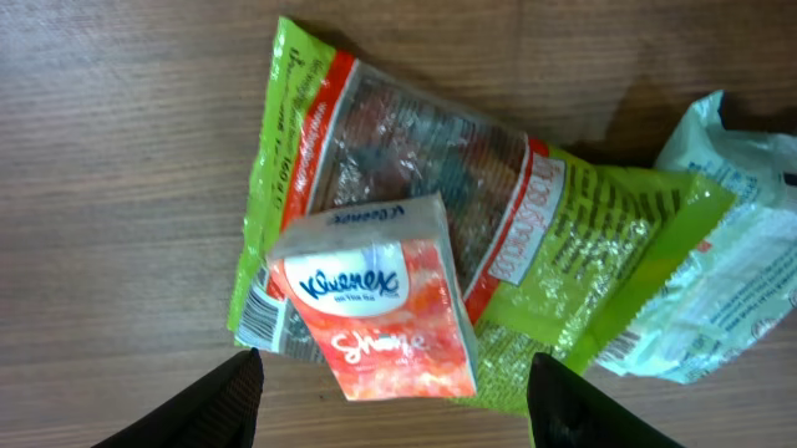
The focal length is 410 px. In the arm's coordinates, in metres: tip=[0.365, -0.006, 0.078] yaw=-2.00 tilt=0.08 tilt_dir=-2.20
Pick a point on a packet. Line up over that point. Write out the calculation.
Packet: at (726, 298)
Going straight down, the gripper lands at: (386, 294)
Offset right in the picture ≈ 0.130 m
Offset up in the picture ≈ -0.020 m
Picture right, in the arm's axes = (cos(yaw), sin(yaw)) = (cos(-2.00), sin(-2.00)) = (-0.416, -0.909)
Picture up, in the arm's axes = (-sin(yaw), cos(yaw)) = (0.909, -0.416)
Move = offset right × picture right + offset up × picture up = 0.130 × (-0.416, -0.909) + (-0.020) × (0.909, -0.416) = (-0.072, -0.110) m
New position = tip + move = (0.365, -0.006) + (-0.072, -0.110) = (0.293, -0.116) m
Length of the move = √((-0.072)² + (-0.110)²) = 0.131 m
Lined up already (within 0.02 m)? 0.131 ≥ 0.02, so no
